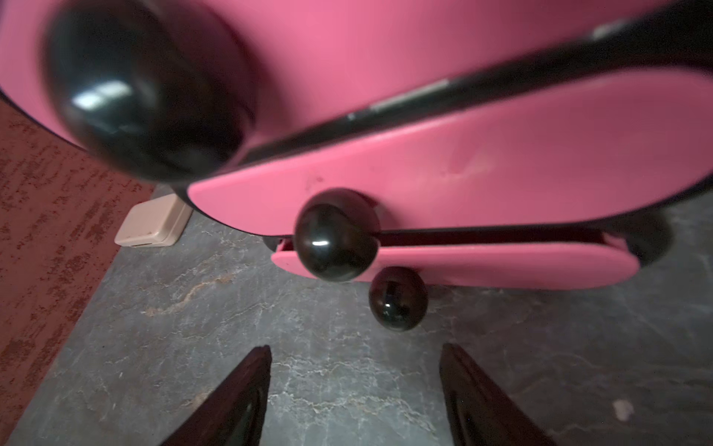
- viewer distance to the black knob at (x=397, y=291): 12.0 centimetres
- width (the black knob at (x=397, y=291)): 2.8 centimetres
